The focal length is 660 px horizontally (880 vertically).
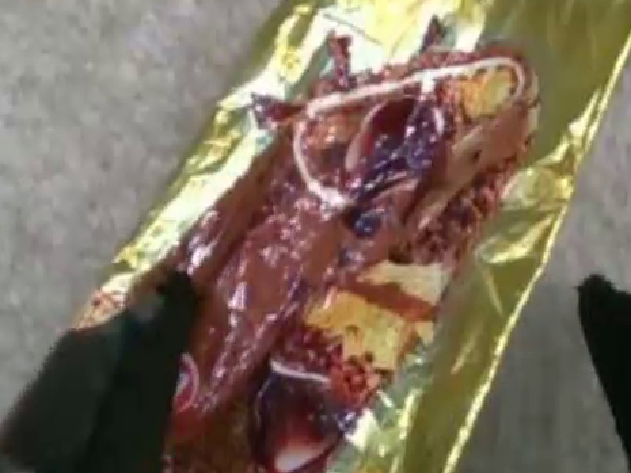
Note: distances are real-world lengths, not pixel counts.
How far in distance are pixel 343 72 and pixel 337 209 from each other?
0.024 m

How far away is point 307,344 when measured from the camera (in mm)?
125

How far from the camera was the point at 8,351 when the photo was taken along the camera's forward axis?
136 millimetres

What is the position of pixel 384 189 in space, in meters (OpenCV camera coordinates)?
(0.014, -0.007, 0.132)

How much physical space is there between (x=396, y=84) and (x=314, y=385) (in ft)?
0.165

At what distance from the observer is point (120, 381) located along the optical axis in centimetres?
9.7

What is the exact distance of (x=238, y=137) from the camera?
0.141 metres

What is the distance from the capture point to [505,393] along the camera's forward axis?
0.129 meters

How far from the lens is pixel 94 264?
14.0 cm

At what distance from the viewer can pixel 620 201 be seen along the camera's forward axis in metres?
0.139

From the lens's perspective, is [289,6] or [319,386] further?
[289,6]

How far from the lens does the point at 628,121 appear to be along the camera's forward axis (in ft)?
0.473

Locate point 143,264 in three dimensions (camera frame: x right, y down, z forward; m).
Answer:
(-0.035, 0.005, 0.136)

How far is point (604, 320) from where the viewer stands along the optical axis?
12.2cm

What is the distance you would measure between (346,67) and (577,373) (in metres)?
0.067

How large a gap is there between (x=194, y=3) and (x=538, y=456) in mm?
106

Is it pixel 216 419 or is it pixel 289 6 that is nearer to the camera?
pixel 216 419

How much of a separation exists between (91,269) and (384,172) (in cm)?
6.3

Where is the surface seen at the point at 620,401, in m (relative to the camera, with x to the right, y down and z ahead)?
(0.055, 0.022, 0.115)
